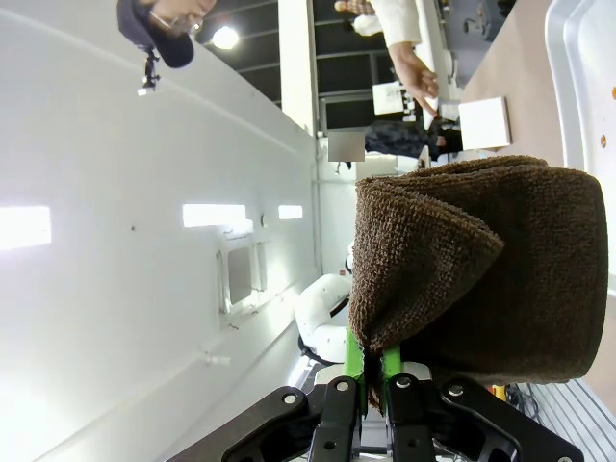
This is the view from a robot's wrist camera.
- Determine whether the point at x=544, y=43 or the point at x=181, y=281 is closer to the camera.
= point at x=544, y=43
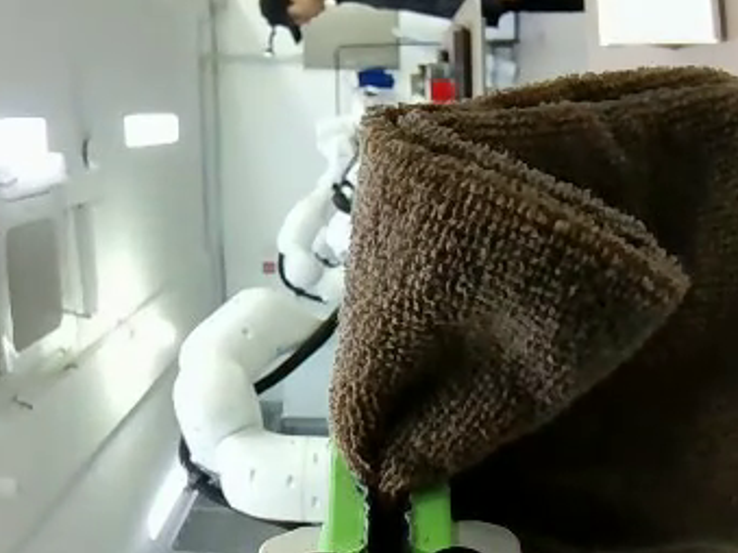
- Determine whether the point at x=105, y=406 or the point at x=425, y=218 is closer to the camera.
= point at x=425, y=218
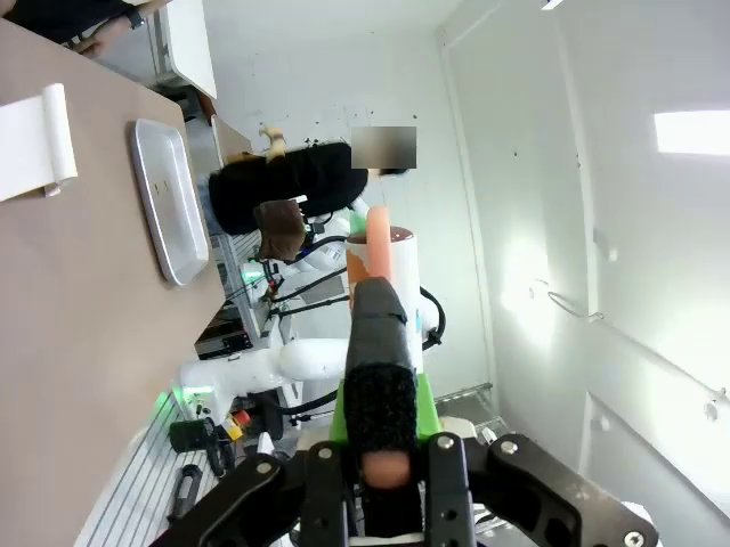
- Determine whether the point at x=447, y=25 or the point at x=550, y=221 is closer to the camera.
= point at x=550, y=221
